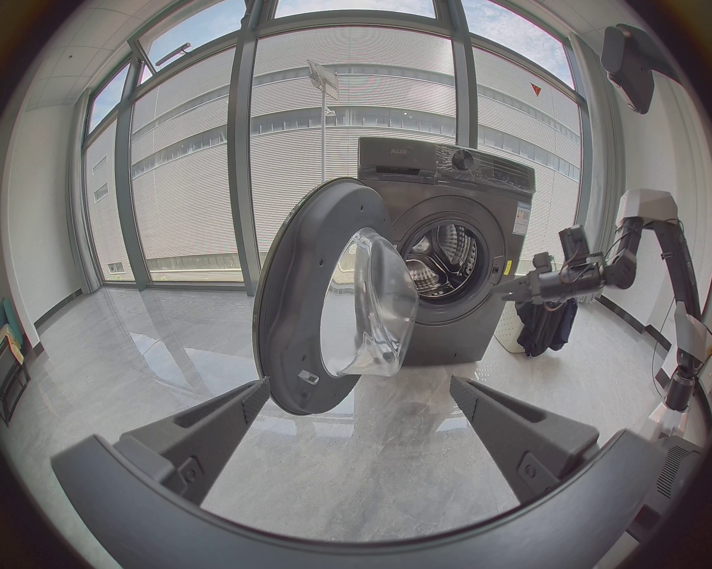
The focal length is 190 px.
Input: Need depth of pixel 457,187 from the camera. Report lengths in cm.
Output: 48.0 centimeters.
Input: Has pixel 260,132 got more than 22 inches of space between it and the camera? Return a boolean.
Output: True
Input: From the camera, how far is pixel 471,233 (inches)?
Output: 21.9 inches.
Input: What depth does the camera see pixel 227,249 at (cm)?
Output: 137.5 centimeters.
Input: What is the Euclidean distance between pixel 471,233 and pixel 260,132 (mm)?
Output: 1434 millimeters.
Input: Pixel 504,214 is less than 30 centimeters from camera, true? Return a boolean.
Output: False
